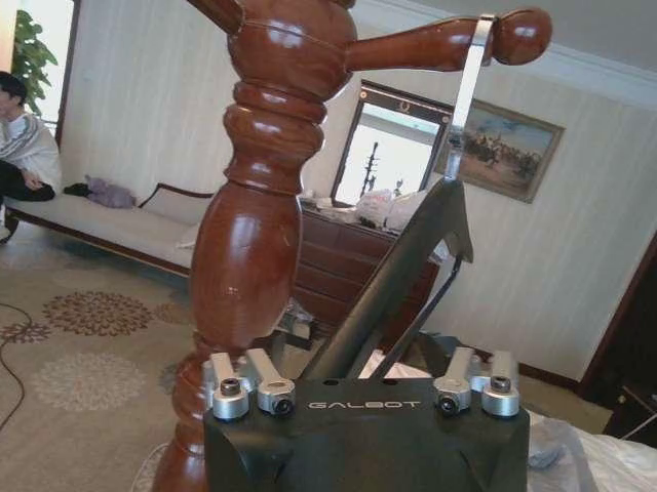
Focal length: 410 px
**Farther one, the spot at column 504, row 332 or the spot at column 149, row 456?**
the spot at column 504, row 332

**Does the gap between the lens and the spot at column 142, row 413 exceed 0.8m?**
yes

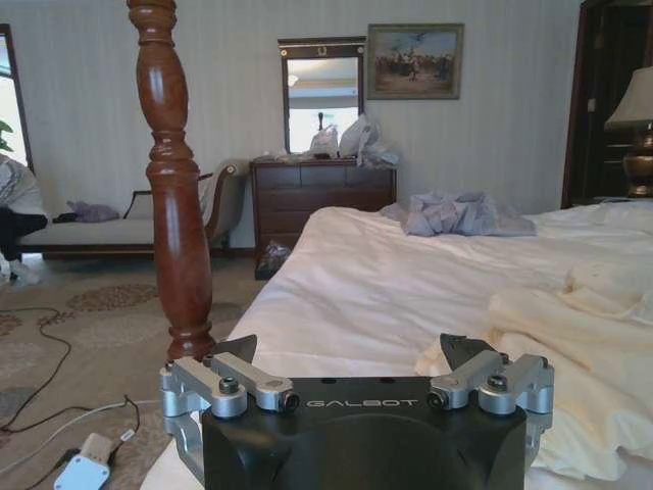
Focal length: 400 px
**Farther one, the spot at column 108, row 87 or the spot at column 118, row 249?**
the spot at column 108, row 87

**Does the gap between the lens and the spot at column 60, row 143 exceed 2m?**
yes

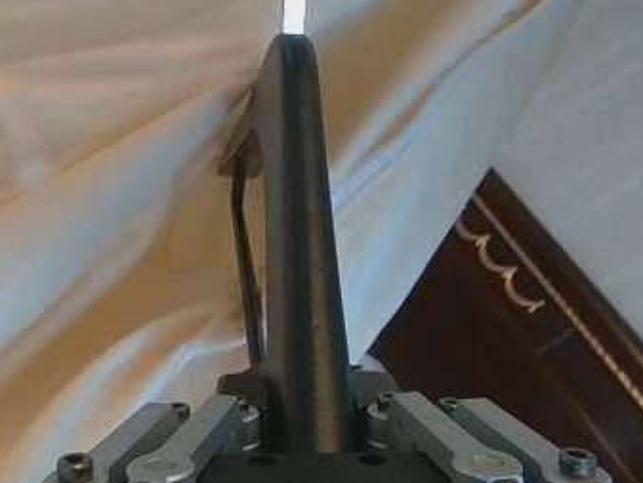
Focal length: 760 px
**Does the gap between the lens and the spot at column 613, row 239 exceed 0.8m?**
yes

